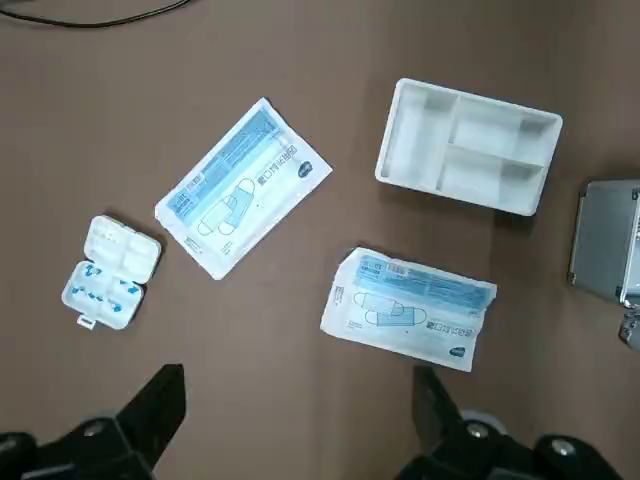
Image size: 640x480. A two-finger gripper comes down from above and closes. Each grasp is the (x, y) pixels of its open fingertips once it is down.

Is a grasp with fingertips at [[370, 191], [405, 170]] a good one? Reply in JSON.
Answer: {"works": true}

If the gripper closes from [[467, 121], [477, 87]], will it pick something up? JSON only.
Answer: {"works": true}

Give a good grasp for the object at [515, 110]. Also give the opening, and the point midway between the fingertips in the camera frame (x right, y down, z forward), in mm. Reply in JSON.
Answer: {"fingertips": [[471, 117], [478, 93]], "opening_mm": 34, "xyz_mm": [220, -202, 555]}

